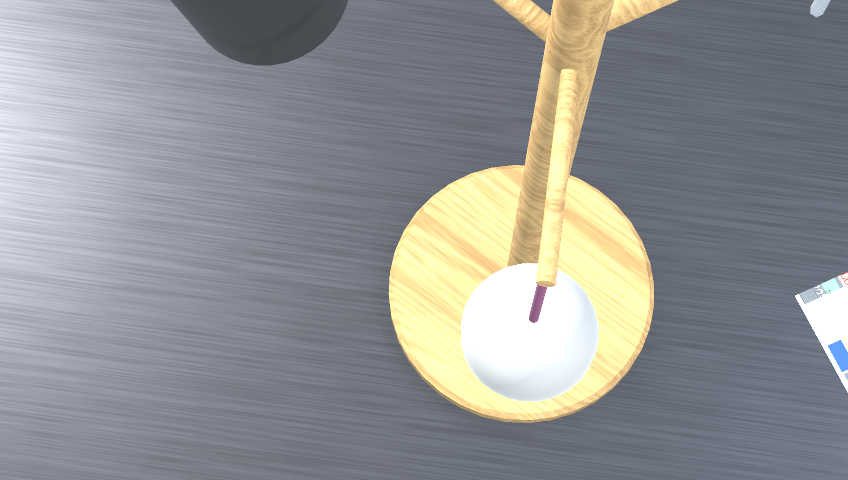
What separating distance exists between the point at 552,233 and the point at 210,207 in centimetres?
38.9

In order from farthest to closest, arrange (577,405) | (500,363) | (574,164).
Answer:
(574,164) > (577,405) > (500,363)

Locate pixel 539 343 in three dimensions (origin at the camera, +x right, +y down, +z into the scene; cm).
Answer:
(4.5, 4.1, 58.3)

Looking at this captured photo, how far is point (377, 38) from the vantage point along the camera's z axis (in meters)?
0.90

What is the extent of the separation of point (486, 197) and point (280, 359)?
0.15m

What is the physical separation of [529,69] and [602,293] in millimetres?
149

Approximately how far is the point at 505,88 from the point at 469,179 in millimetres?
68

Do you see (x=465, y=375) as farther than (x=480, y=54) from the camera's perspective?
No

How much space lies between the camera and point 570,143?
0.53 meters

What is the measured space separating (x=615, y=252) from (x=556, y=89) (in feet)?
0.98

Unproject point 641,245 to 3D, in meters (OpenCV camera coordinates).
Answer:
(0.123, 0.003, 0.843)

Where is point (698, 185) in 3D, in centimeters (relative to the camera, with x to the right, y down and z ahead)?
(16.0, -3.2, 86.8)

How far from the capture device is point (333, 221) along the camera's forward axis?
862mm

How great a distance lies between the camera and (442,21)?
901mm

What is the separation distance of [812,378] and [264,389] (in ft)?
1.00

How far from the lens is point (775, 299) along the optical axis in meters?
0.85

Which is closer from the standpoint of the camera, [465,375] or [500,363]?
[500,363]

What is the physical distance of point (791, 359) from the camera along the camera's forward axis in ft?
2.74

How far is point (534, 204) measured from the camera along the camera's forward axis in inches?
26.56

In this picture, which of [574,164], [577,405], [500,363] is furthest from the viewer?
[574,164]

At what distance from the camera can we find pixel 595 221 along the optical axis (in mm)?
847

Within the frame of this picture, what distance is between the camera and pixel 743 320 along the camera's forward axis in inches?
33.18
